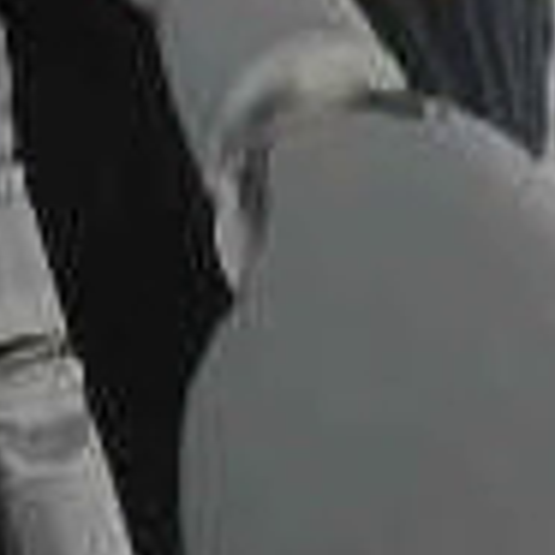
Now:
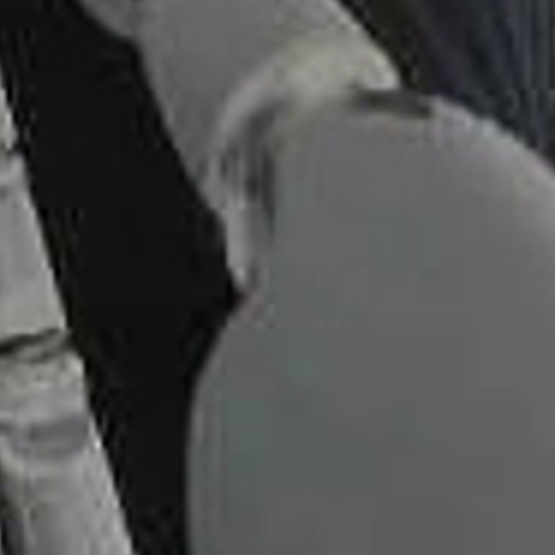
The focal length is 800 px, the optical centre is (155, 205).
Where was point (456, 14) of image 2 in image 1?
[449, 31]
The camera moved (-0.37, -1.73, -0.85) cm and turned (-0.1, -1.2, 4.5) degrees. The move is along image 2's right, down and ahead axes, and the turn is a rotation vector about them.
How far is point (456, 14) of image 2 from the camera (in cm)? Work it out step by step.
Match in image 1: (449, 31)
Lens distortion: too large to triangulate
Estimated depth ~ 131.9 cm
